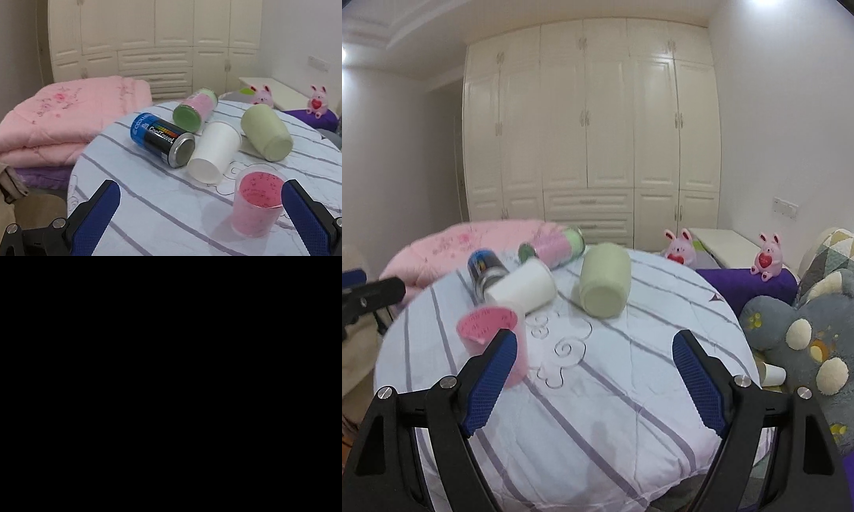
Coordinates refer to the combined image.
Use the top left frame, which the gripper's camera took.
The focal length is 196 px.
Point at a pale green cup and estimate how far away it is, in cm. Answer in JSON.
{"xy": [267, 135], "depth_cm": 32.4}
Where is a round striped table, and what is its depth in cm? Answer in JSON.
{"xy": [171, 233], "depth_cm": 20.6}
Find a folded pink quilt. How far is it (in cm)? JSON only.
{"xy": [70, 119], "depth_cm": 77.1}
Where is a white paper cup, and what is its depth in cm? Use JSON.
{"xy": [214, 151], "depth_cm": 27.6}
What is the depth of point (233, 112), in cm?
52.0
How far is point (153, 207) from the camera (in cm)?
24.0
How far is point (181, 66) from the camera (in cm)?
198.6
